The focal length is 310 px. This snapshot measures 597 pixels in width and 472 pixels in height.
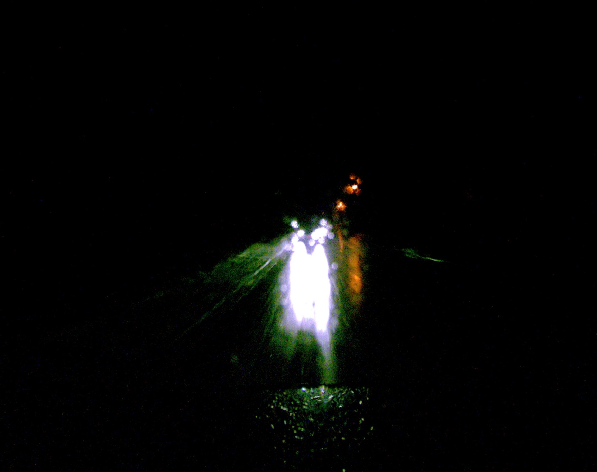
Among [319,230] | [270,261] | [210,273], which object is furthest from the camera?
[319,230]

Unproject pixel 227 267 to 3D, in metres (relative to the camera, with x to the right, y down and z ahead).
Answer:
(-2.57, 1.14, 11.67)

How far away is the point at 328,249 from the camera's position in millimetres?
19324

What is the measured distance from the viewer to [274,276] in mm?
10197

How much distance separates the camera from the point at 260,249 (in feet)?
61.2

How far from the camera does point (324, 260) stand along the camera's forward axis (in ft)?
46.4

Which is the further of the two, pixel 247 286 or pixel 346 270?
pixel 346 270

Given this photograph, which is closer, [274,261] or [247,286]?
[247,286]

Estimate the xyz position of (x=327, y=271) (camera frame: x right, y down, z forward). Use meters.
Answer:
(1.00, 1.23, 10.92)

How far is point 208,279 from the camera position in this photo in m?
9.36

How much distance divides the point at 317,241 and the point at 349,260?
1357cm

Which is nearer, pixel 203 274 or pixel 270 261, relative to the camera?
pixel 203 274

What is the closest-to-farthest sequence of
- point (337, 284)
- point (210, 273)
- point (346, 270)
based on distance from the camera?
point (337, 284) → point (210, 273) → point (346, 270)

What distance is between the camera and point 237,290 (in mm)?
7902

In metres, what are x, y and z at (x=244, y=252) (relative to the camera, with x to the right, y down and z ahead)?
(-2.68, 0.85, 15.89)

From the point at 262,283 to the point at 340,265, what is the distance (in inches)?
158

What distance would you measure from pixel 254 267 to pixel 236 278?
6.91 ft

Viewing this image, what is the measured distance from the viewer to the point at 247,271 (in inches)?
424

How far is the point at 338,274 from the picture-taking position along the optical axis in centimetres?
1024

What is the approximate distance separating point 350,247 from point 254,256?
762 centimetres

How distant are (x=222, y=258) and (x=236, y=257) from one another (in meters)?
0.90

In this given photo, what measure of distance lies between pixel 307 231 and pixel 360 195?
2746 centimetres

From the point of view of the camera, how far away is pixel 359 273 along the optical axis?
10.4 meters
